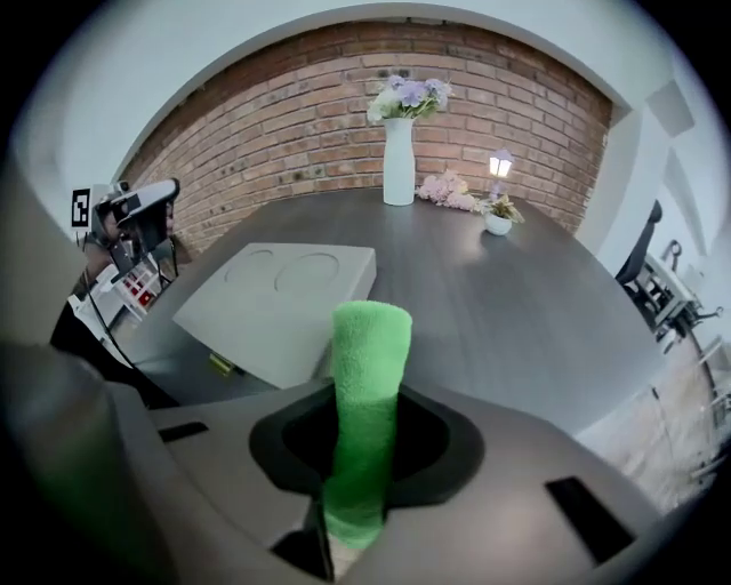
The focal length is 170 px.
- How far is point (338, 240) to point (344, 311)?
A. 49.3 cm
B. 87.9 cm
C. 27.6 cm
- C
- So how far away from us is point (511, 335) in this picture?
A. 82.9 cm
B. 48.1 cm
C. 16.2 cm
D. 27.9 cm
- C
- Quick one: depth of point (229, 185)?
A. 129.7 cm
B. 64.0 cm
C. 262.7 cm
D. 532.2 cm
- B
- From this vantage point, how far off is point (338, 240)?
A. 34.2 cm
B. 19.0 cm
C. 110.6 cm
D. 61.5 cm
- A
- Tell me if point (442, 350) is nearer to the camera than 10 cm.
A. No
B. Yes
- A
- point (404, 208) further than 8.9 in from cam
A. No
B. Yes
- B
